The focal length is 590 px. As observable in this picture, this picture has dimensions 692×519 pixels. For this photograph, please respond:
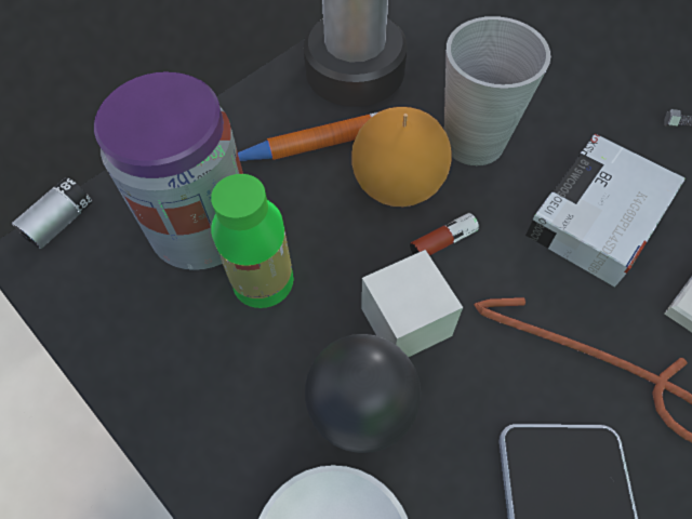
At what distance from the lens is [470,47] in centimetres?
42.3

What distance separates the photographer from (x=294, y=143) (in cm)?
45.5

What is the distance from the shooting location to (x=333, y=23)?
1.462 feet

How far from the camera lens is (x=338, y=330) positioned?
1.290 ft

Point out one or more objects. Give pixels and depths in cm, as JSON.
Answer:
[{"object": "cup", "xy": [484, 104], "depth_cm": 39.3}, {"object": "box", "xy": [604, 209], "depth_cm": 40.6}, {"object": "battery", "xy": [52, 212], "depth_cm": 41.6}, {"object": "marker", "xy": [306, 140], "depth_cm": 45.6}]

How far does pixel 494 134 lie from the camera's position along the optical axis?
1.389ft

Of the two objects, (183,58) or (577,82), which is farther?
(183,58)

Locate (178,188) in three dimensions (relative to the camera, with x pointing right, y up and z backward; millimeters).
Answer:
(-95, 40, -331)

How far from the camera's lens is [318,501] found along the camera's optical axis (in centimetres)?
33.5

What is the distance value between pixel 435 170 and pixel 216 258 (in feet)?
0.531

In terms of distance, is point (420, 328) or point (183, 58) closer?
point (420, 328)

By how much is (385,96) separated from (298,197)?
12.0 cm

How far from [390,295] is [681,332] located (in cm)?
20.0

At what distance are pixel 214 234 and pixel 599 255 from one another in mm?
252

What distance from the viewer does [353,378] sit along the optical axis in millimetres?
308

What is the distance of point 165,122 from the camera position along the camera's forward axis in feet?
1.076

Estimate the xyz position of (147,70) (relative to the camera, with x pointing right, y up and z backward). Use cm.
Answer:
(-29.1, 27.6, -85.5)
